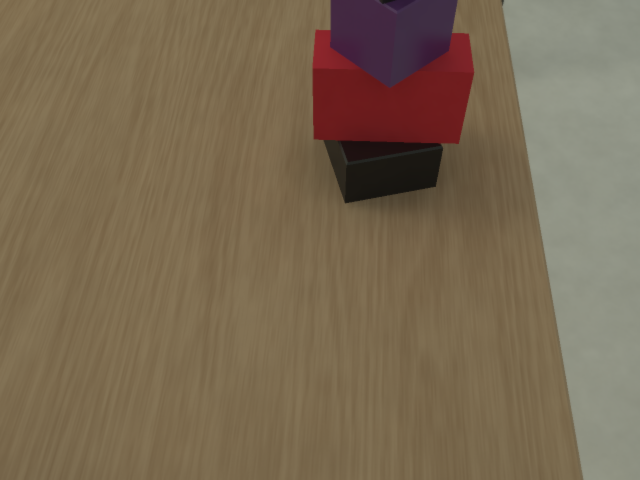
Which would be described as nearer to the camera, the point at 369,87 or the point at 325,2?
the point at 369,87

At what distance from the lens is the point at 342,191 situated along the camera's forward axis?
40.3 cm

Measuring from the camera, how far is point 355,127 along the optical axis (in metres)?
0.379

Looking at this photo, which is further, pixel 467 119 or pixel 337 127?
pixel 467 119

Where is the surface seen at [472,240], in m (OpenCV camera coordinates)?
(0.086, 0.000, 0.387)

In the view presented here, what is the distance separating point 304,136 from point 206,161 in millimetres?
64

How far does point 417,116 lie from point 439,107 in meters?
0.013

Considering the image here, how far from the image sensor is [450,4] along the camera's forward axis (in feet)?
1.079

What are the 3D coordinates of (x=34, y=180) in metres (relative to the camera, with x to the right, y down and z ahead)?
(-0.173, -0.036, 0.416)

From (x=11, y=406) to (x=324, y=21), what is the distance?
0.341 metres

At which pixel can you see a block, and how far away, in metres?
(397, 108), 0.366 metres

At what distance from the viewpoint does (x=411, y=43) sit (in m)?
0.326

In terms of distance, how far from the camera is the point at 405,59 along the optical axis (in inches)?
13.04

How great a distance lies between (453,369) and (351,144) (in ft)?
0.444

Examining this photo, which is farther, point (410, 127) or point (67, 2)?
point (67, 2)

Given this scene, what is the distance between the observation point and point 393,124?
37.6cm

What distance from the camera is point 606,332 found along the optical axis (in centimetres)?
121.3

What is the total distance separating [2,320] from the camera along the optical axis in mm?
357
